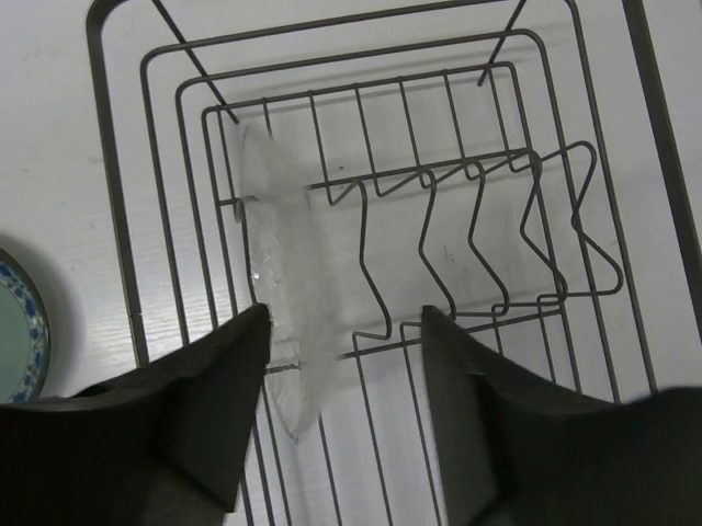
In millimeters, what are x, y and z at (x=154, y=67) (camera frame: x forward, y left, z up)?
(296, 143, 134)

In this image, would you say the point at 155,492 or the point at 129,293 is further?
the point at 129,293

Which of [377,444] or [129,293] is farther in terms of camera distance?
[377,444]

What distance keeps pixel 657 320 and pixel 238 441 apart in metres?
0.309

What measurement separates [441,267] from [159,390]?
0.239 m

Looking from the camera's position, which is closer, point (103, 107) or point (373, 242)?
point (103, 107)

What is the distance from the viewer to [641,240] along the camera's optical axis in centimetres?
30.6

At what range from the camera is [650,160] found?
0.310 metres

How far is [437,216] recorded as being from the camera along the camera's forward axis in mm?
298

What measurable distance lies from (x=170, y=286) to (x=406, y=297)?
15.8 centimetres

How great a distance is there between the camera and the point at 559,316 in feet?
0.975

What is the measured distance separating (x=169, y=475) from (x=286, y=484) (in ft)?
0.785

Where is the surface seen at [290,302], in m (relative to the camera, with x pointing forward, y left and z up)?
(0.289, 0.047, -0.029)

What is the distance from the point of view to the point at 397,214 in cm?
29.6

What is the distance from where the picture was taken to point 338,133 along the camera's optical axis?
29.9 cm

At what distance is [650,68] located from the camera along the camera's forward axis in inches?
7.79

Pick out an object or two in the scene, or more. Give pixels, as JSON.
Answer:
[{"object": "clear plate", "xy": [280, 285]}]

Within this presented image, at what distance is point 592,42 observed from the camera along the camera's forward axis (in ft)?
1.028
